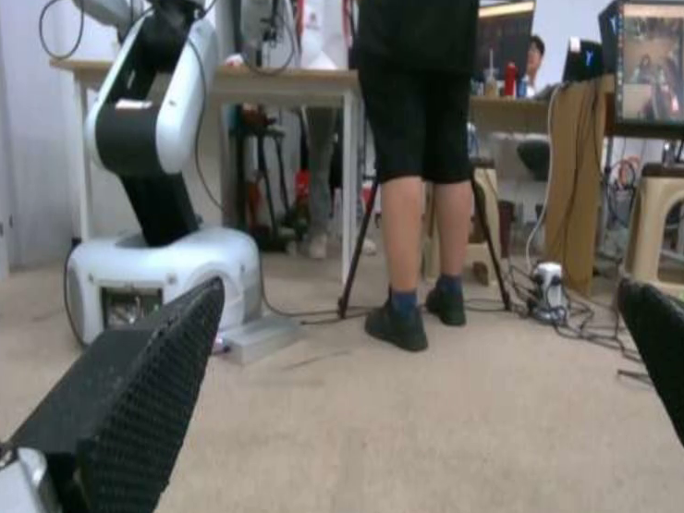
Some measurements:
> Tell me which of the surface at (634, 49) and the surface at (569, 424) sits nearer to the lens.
the surface at (569, 424)
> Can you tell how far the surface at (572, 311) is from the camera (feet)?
5.1 feet
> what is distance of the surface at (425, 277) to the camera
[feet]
6.7 feet
